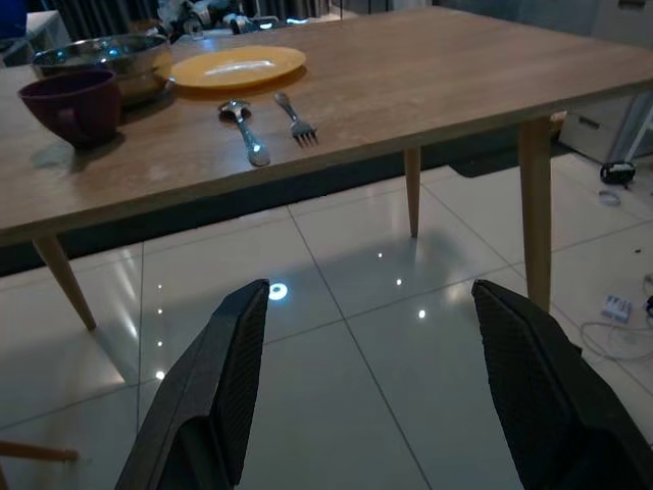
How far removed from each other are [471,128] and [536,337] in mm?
404

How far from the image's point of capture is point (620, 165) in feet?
4.94

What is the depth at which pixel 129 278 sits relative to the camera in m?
1.24

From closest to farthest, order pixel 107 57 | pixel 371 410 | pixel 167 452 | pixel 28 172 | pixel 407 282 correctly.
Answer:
pixel 167 452 → pixel 28 172 → pixel 107 57 → pixel 371 410 → pixel 407 282

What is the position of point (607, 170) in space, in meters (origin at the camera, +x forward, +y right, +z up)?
(1.520, 1.033, 0.252)

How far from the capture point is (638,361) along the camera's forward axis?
0.92 m

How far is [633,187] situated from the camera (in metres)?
1.49

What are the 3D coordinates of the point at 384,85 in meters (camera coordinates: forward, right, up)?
(0.546, 0.076, 0.203)

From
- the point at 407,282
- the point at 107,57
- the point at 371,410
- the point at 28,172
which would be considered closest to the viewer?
the point at 28,172

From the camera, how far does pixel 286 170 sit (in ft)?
1.29

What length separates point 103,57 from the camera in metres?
0.57

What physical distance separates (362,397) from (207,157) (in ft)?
2.18

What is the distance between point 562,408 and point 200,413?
5.9cm

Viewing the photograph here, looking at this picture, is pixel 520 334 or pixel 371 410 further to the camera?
pixel 371 410

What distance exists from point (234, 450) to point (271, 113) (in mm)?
464

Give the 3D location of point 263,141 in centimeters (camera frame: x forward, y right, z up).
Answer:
(42.9, -6.5, 10.1)

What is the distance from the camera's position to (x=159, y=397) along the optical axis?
7.2 centimetres

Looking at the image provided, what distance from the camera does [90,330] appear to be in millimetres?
1086

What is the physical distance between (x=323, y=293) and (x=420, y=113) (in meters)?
0.75

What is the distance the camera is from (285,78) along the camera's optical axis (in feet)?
1.99

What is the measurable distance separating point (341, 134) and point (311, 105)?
0.10 m

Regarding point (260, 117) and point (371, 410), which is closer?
point (260, 117)

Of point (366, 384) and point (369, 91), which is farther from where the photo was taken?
point (366, 384)
